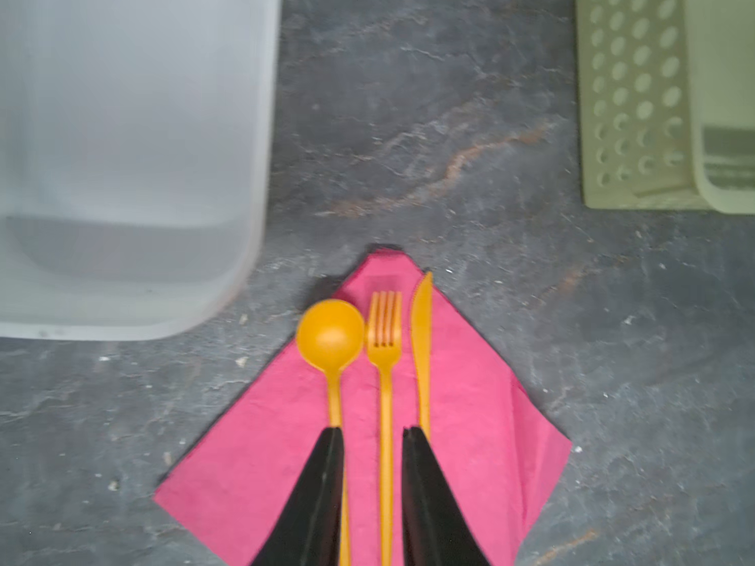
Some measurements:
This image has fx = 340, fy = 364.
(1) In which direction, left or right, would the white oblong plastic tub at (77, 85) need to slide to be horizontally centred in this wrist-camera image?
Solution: right
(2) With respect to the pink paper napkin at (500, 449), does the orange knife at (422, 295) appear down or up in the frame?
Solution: up
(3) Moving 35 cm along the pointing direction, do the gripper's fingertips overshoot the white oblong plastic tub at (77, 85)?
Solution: yes
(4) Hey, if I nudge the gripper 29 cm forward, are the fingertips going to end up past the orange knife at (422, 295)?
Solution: yes
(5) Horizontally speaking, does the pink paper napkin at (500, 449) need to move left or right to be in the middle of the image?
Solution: left
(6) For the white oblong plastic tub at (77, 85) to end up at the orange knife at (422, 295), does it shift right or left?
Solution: right
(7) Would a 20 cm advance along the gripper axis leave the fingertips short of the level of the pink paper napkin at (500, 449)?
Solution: no
